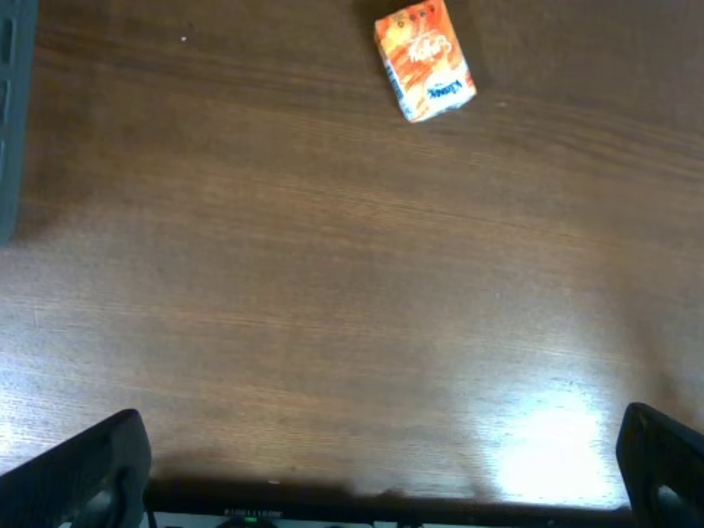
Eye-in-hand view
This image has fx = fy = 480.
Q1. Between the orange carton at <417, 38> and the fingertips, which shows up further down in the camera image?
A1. the fingertips

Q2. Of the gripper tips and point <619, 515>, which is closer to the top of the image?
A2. the gripper tips

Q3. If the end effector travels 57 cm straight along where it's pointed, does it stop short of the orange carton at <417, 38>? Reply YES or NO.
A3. NO

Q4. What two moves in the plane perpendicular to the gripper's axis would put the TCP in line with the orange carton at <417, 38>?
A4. 0.9 in right; 2.7 in up

